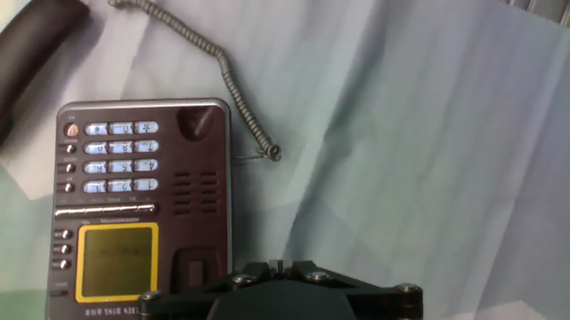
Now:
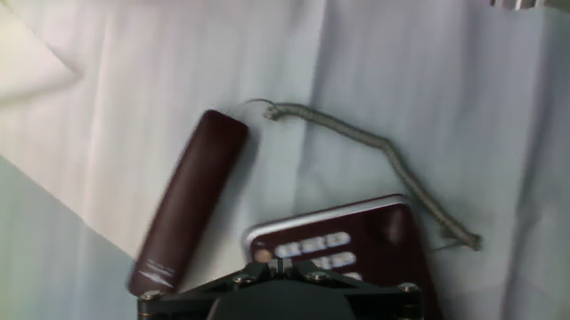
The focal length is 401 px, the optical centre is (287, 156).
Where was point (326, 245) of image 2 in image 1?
[134, 131]
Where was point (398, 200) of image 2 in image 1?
[215, 102]
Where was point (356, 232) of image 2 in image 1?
[166, 123]
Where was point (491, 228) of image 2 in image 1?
[305, 152]
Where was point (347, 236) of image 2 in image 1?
[157, 125]
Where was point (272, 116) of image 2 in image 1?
[116, 4]
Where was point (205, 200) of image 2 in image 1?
[25, 63]
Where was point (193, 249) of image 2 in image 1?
[6, 109]
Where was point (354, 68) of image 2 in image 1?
out of view
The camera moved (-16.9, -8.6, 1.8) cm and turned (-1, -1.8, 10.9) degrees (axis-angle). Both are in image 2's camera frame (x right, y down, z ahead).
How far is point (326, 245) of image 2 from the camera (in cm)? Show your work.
In image 1: (134, 131)
Lens distortion: small
Without the rotation = (134, 131) rotated by (1, 1.8, -10.9) degrees = (146, 152)
Disparity in x = 146 - 326 = -180 px
Pixels from centre = 146 - 287 = -141 px
Depth = (focal length · move right - pixels from centre · move ahead) / disparity = (401 · (-16.9) - (-141) · 1.8) / (-180) = (-6776.9 - (-253.8)) / (-180) = -6523.1 / (-180) = 36.2 cm
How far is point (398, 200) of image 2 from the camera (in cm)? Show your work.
In image 1: (215, 102)
Lens distortion: small
Without the rotation = (215, 102) rotated by (1, 1.8, -10.9) degrees = (218, 109)
Disparity in x = 218 - 398 = -180 px
Pixels from centre = 218 - 287 = -69 px
Depth = (focal length · move right - pixels from centre · move ahead) / disparity = (401 · (-16.9) - (-69) · 1.8) / (-180) = (-6776.9 - (-124.2)) / (-180) = -6652.7 / (-180) = 37.0 cm
